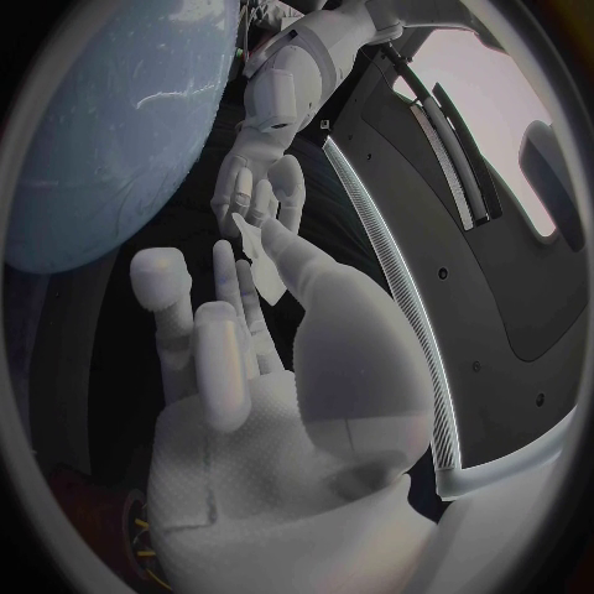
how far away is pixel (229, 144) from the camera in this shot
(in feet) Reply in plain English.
The camera is separated from pixel (229, 144) by 3.6 ft.
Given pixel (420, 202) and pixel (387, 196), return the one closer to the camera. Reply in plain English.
Of pixel (387, 196) and pixel (420, 202), the one nearer the lens is pixel (420, 202).
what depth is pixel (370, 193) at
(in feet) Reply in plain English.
In this image, the depth of pixel (370, 193) is roughly 5.4 ft.
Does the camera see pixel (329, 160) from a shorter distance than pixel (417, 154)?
no
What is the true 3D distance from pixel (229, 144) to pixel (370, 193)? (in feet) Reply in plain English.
The distance from pixel (229, 144) to pixel (370, 193) is 5.0 ft.
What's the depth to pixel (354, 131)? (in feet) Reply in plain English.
The camera is separated from pixel (354, 131) by 5.9 ft.
